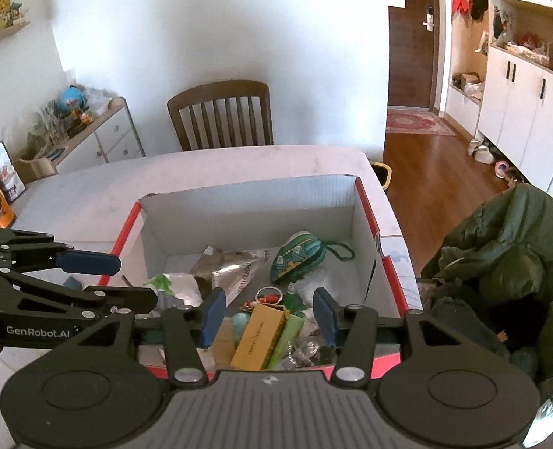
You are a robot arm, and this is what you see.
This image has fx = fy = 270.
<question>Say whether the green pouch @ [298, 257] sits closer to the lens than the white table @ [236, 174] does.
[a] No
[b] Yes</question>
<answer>b</answer>
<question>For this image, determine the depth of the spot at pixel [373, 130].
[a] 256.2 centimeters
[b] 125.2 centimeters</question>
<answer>b</answer>
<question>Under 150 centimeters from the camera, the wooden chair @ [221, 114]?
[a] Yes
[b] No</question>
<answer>a</answer>
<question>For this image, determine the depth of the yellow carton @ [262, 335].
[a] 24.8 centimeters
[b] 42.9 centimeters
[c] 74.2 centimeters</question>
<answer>a</answer>
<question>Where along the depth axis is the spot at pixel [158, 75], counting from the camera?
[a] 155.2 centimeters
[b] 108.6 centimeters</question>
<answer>b</answer>
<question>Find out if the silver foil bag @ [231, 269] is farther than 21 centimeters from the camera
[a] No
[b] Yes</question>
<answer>b</answer>
